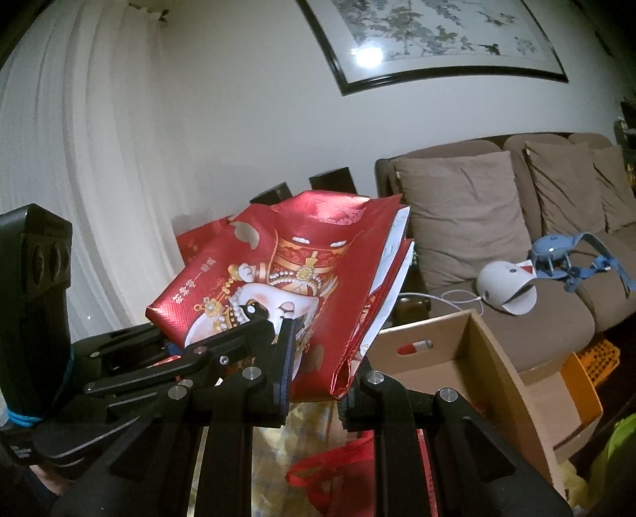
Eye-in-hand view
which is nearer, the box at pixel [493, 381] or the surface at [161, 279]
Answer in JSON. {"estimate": "box at pixel [493, 381]"}
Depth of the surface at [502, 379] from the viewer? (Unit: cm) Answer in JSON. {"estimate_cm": 22.9}
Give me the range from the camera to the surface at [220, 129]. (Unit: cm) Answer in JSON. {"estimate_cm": 118.5}
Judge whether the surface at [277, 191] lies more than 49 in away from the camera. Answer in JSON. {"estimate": false}
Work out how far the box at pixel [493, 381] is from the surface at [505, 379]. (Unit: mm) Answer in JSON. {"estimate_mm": 48}
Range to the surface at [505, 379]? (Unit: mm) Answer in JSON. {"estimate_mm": 220}
